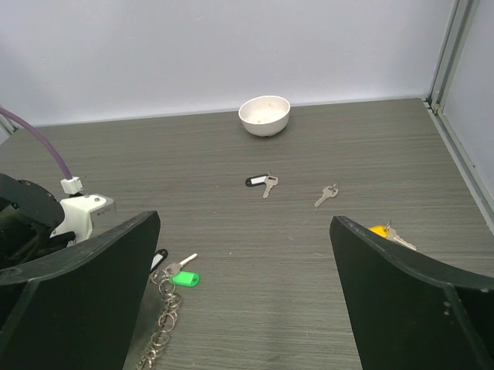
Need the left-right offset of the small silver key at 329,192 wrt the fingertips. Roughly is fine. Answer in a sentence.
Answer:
I'd say 14 centimeters right.
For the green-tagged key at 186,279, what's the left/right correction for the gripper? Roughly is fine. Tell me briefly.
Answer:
Roughly 9 centimeters left for the green-tagged key at 186,279.
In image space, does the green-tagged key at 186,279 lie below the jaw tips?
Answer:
Yes.
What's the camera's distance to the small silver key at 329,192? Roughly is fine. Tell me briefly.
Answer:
Depth: 51 centimeters.
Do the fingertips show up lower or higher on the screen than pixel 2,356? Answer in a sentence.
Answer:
The fingertips are higher in the shot.
